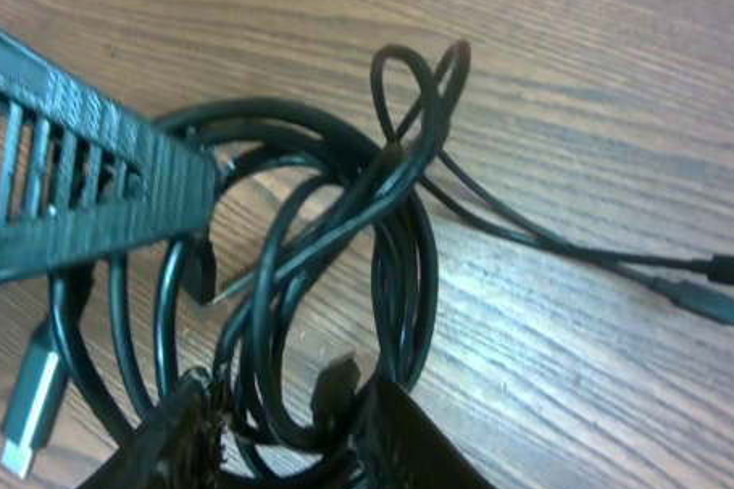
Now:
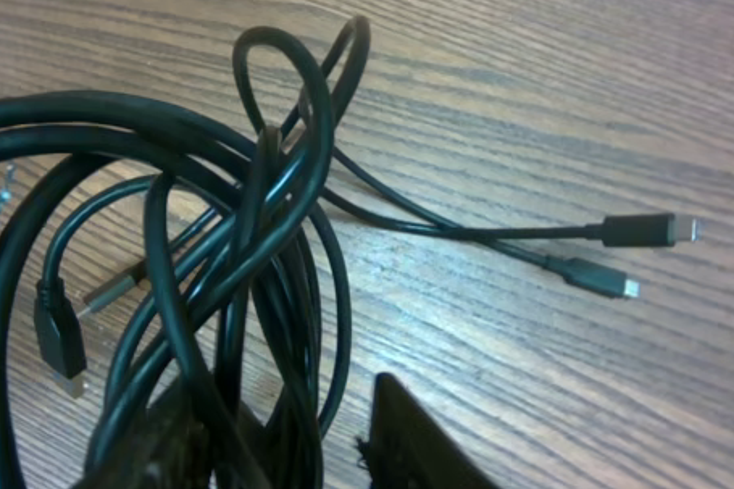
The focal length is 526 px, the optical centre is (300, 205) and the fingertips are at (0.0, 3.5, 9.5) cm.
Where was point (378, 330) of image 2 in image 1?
[478, 329]
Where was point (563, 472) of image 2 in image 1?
[662, 484]
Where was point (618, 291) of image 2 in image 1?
[731, 318]
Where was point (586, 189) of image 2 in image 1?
[699, 209]
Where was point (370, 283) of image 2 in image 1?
[473, 285]
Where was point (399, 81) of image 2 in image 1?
[508, 99]
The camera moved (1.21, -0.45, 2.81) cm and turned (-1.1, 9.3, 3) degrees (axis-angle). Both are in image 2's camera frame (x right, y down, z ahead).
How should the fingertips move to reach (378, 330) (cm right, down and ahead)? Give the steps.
Same point in image 1: (478, 329)
Lens distortion: small
Without the rotation = (478, 329) rotated by (1.1, -9.3, -3) degrees = (392, 307)
Parallax in y = 307 − 330 = -23 px
Pixels from centre = 307 − 205 = 102 px
Depth = (focal length × move down − pixels from centre × move ahead) / parallax = (526 × (-0.45) − 102 × 2.81) / (-23) = (-236.7 − 286.62) / (-23) = -523.32 / (-23) = 22.8 cm
Right of the camera = (x − centre x) × depth / focal length = (378 − 300) × 22.8 / 526 = 3.4 cm
Down from the camera = (y − centre y) × depth / focal length = (330 − 205) × 22.8 / 526 = 5.4 cm
Offset = (right, down, depth) − fingertips = (3.4, 5.4, 22.8) − (0.0, 3.5, 9.5) = (3.4, 1.9, 13.3) cm
Between the fingers? no
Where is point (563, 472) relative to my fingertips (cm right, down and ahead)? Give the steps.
Same point in image 1: (662, 484)
Lens distortion: small
Without the rotation = (662, 484) rotated by (1.1, -9.3, -3) degrees = (557, 431)
Parallax in y = 431 − 472 = -41 px
Pixels from centre = 431 − 205 = 226 px
Depth = (focal length × move down − pixels from centre × move ahead) / parallax = (526 × (-0.45) − 226 × 2.81) / (-41) = (-236.7 − 635.06) / (-41) = -871.76 / (-41) = 21.3 cm
Right of the camera ≈ 10.8 cm
Down from the camera ≈ 11.0 cm
Offset = (right, down, depth) − fingertips = (10.8, 11.0, 21.3) − (0.0, 3.5, 9.5) = (10.8, 7.5, 11.8) cm
Between the fingers? no
